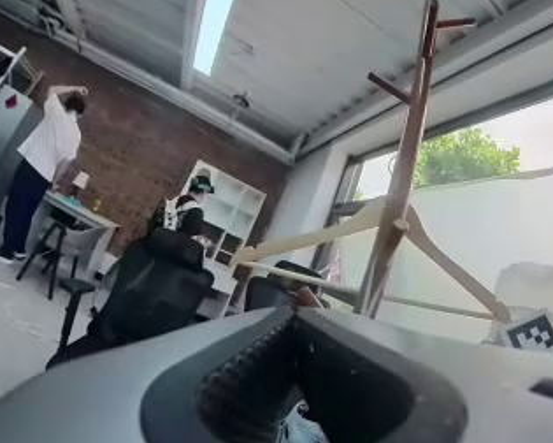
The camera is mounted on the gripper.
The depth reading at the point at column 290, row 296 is 161 cm.
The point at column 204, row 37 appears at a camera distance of 190 cm.
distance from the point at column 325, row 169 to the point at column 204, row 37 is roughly 187 cm
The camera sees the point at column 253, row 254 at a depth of 41 cm.
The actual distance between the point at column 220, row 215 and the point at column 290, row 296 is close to 207 cm.
